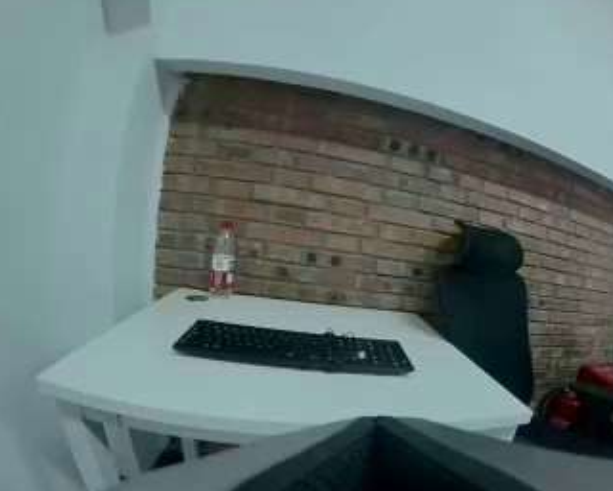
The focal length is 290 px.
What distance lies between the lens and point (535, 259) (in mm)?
941

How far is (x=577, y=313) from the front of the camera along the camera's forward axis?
960mm

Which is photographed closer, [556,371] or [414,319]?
[414,319]

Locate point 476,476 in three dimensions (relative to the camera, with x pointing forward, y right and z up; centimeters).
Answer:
(5.0, 3.9, -5.7)

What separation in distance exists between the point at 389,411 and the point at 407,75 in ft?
2.783

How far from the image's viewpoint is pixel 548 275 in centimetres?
94.5

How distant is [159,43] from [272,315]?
82.5cm

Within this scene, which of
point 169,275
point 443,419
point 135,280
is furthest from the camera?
point 169,275

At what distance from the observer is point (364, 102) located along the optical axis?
0.902 metres

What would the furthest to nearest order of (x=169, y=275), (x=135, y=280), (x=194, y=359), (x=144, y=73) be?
1. (x=169, y=275)
2. (x=135, y=280)
3. (x=144, y=73)
4. (x=194, y=359)

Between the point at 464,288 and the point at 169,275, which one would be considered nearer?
the point at 464,288

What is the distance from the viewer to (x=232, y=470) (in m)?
0.066

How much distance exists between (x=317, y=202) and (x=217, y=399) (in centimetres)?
66.9

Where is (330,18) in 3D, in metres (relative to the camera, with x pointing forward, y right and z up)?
(0.736, 0.041, 0.651)

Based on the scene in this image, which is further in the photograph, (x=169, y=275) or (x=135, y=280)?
(x=169, y=275)

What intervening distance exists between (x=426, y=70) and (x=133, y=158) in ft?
2.810

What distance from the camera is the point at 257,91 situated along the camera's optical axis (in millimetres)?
897

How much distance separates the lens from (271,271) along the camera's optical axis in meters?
0.928

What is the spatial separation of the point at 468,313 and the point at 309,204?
0.584 metres

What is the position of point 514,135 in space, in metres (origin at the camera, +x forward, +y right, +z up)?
(0.783, 0.662, 0.389)

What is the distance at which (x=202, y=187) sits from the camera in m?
0.913

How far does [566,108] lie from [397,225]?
793mm

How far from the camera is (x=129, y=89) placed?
70.0 cm
